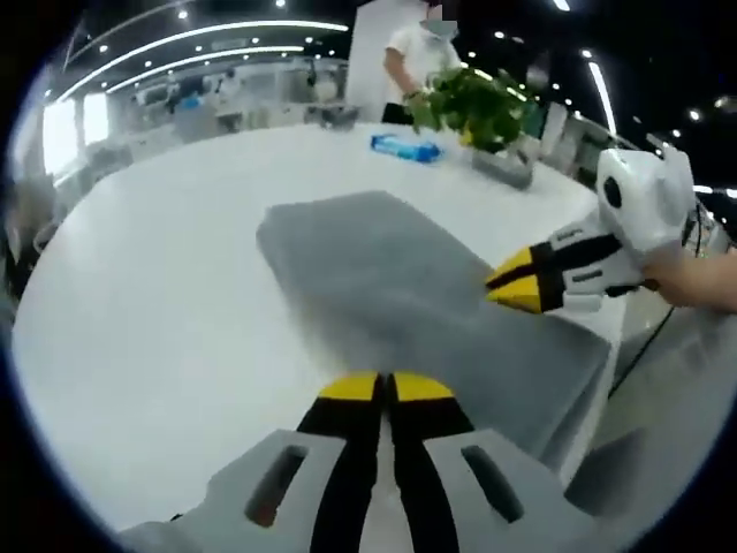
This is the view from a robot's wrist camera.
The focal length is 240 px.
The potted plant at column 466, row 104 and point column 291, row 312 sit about 26 in from each other.
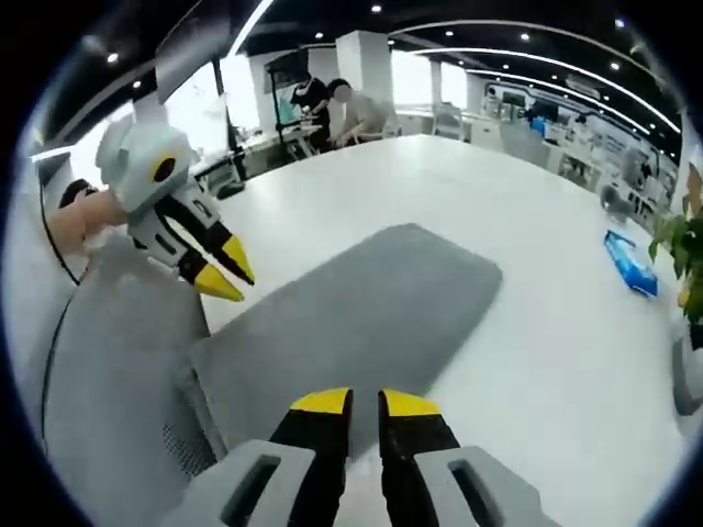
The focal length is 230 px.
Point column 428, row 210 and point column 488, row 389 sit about 13 in from each other.
